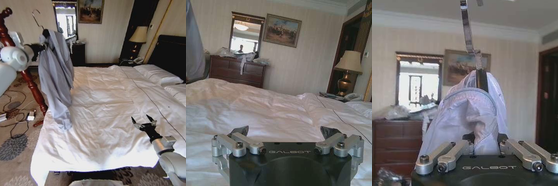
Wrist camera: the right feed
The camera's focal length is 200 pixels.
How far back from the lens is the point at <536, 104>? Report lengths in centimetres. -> Depth: 367.0 centimetres.
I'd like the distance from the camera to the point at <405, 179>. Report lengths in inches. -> Somewhere near 107.2 inches.
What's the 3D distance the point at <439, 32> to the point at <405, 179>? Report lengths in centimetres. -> I'd say 232.0 centimetres.
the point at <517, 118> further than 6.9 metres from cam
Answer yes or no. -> No
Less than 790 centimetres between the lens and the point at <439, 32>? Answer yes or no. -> Yes
